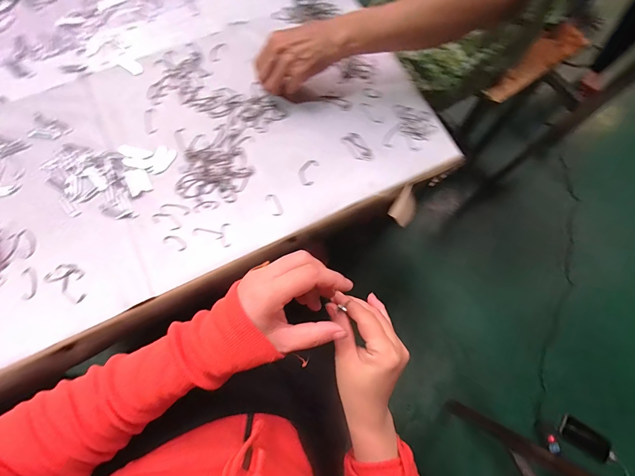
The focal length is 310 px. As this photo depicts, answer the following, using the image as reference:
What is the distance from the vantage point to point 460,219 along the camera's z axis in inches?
53.44

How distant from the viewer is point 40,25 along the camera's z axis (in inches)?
20.06

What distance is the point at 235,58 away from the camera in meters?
0.51

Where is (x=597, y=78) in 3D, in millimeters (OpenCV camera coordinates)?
(1161, -662, 1293)

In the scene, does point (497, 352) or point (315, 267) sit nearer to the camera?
point (315, 267)

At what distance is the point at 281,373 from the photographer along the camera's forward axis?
15.06 inches

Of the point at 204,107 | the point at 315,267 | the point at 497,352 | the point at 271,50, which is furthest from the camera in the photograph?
the point at 497,352

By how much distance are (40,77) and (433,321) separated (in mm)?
1239

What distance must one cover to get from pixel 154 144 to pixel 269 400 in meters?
0.39

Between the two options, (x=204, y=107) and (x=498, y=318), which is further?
(x=498, y=318)

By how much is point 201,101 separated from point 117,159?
0.15m

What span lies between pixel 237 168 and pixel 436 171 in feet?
0.96

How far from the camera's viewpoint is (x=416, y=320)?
3.821 ft

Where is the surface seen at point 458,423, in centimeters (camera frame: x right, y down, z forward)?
(47.8, 62.9, 105.9)

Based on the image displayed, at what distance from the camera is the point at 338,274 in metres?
0.27

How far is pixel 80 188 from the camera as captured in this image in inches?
17.30

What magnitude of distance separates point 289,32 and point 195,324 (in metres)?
0.38

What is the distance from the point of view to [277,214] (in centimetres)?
43.4

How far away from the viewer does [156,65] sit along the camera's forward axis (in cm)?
50.0

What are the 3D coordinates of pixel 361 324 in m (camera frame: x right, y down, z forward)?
(0.042, 0.082, 0.297)

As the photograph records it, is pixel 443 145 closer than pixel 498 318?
Yes

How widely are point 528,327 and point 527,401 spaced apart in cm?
24.8

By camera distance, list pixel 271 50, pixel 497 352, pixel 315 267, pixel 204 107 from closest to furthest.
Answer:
1. pixel 315 267
2. pixel 271 50
3. pixel 204 107
4. pixel 497 352
